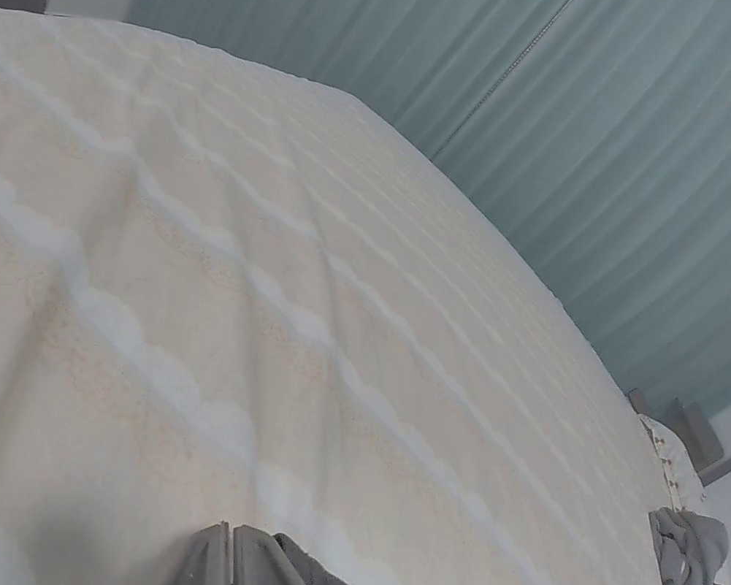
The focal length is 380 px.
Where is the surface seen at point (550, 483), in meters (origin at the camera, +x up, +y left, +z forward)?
(-0.150, -0.165, 0.297)

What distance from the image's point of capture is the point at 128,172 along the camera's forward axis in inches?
6.44

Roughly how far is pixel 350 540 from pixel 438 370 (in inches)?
5.93

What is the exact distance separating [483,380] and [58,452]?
11.75 inches

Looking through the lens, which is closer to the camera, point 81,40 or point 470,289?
point 81,40

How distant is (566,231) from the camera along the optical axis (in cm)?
147.4

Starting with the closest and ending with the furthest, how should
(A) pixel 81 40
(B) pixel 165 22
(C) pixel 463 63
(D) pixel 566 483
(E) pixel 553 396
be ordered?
(A) pixel 81 40 < (D) pixel 566 483 < (E) pixel 553 396 < (C) pixel 463 63 < (B) pixel 165 22

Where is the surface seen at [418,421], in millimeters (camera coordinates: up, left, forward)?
(-69, -31, 205)

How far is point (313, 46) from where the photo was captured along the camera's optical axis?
1.515 m

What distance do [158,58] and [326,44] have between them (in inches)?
55.98

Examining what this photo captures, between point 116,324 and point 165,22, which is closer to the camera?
point 116,324

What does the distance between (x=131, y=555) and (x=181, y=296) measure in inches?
3.83

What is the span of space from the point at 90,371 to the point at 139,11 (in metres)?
2.529

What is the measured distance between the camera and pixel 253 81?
1.634 ft

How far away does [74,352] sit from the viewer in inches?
3.52

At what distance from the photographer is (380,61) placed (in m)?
1.461

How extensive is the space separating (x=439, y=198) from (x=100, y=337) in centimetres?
74.1

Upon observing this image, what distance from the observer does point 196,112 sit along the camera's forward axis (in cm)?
27.7

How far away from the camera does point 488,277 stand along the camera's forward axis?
0.574 m

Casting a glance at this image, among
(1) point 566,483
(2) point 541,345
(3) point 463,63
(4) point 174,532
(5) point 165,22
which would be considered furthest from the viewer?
(5) point 165,22

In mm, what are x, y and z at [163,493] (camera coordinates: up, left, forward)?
(-56, 53, 85)

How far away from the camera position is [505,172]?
1466 mm
